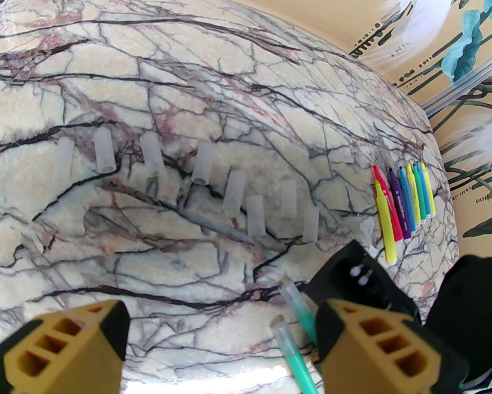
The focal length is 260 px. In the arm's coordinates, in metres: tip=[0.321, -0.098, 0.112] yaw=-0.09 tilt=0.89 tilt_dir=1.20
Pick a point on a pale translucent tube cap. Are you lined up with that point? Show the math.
Pale translucent tube cap: at (103, 142)
Where the gripper would land if lowered vertically: (166, 295)
Error right in the picture ≈ -0.062 m
Error up in the picture ≈ 0.116 m
Picture right, in the arm's axes = (cos(yaw), sin(yaw)) = (cos(-0.09), sin(-0.09)) = (0.996, -0.090)
Picture up, in the arm's axes = (-sin(yaw), cos(yaw)) = (0.090, 0.996)
Move = error right · picture right + error up · picture up = -0.062 · (0.996, -0.090) + 0.116 · (0.090, 0.996) = (-0.051, 0.121) m
Target = tip + move = (0.321, -0.098) + (-0.051, 0.121) = (0.270, 0.023) m
Distance to move = √((-0.051)² + 0.121²) = 0.131 m
Lined up (within 0.02 m)? 0.131 ≥ 0.02, so no
